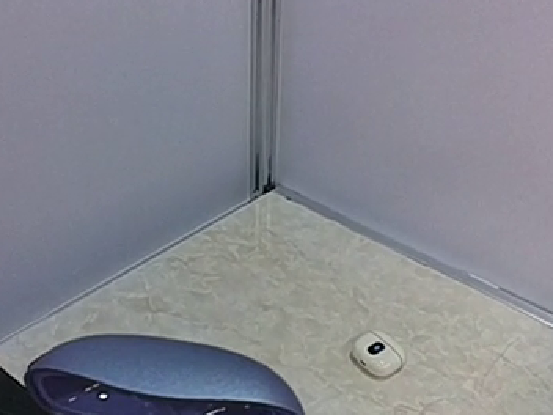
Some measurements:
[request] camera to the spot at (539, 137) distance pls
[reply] approximately 0.551 meters
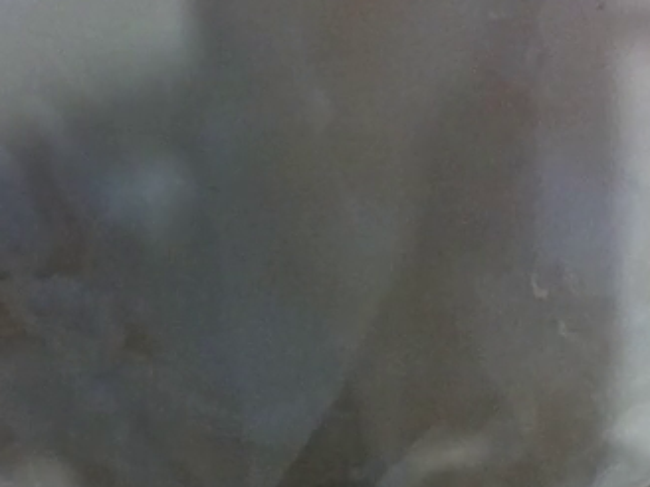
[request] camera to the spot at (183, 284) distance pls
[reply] approximately 0.070 meters
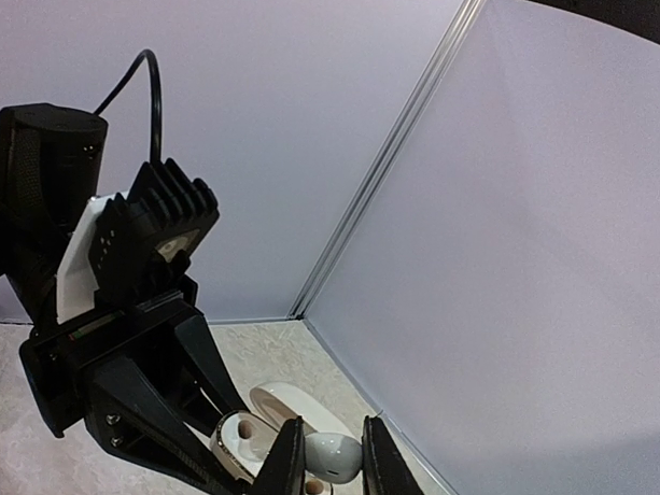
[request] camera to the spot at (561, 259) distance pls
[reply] approximately 0.551 meters
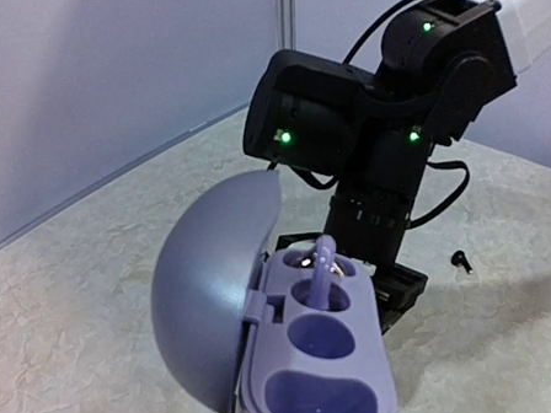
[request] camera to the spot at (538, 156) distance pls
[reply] approximately 0.681 meters
